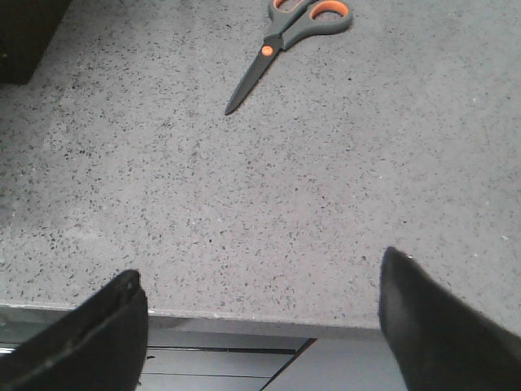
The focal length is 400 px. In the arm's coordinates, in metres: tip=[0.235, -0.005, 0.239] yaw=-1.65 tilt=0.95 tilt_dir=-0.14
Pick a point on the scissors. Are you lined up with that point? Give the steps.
Scissors: at (294, 24)
Where the gripper would land if lowered vertically: (249, 375)
Offset right in the image ≈ 0.042 m
Offset up in the image ≈ 0.308 m
Image right, in the arm's axes = (cos(yaw), sin(yaw)) = (cos(-1.65), sin(-1.65)) = (-0.079, -0.997)
Image up, in the arm's axes = (-sin(yaw), cos(yaw)) = (0.997, -0.079)
Move = offset right × image right + offset up × image up = 0.042 × (-0.079, -0.997) + 0.308 × (0.997, -0.079) = (0.304, -0.066) m
Goal = tip + move = (0.235, -0.005) + (0.304, -0.066) = (0.539, -0.071) m
Length of the move = √(0.304² + (-0.066)²) = 0.311 m
Lined up (within 0.02 m)? 0.311 ≥ 0.02, so no
